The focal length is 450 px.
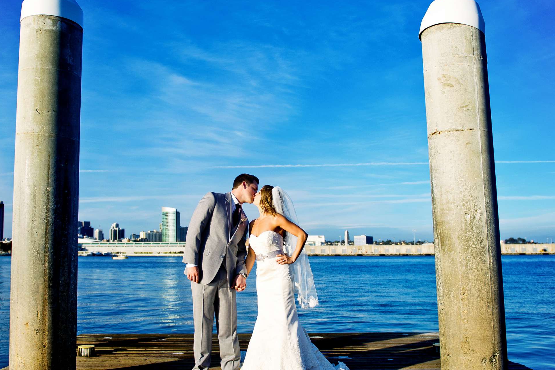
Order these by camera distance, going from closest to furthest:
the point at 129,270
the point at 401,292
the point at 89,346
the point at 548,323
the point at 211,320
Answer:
the point at 211,320
the point at 89,346
the point at 548,323
the point at 401,292
the point at 129,270

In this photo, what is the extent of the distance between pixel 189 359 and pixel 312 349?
1.72m

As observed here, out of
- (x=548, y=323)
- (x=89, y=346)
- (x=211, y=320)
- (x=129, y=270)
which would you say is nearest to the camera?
(x=211, y=320)

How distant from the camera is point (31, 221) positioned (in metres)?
3.79

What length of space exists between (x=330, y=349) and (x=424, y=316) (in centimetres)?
1340

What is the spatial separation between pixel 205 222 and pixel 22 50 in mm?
2230

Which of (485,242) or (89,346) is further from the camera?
(89,346)

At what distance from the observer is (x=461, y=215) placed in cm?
391

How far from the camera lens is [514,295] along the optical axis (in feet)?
91.3

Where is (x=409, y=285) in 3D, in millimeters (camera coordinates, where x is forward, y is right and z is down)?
(36800, 10779, 8174)

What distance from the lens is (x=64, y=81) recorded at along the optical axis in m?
3.99

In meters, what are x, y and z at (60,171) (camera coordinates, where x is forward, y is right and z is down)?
(3.89, -1.89, -0.12)

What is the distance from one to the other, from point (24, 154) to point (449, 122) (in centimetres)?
369

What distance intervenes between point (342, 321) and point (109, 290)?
19560 millimetres

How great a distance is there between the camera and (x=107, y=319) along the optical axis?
16.0 meters

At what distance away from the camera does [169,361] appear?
5100mm

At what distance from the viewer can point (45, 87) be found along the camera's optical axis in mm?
3901

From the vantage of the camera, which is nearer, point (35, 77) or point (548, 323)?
point (35, 77)

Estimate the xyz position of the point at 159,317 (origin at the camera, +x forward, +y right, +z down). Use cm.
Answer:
(1672, -442, 496)

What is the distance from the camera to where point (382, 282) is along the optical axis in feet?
131

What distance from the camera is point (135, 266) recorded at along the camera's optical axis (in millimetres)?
71867

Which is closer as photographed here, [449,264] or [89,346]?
[449,264]

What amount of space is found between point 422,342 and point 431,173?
3.42 m
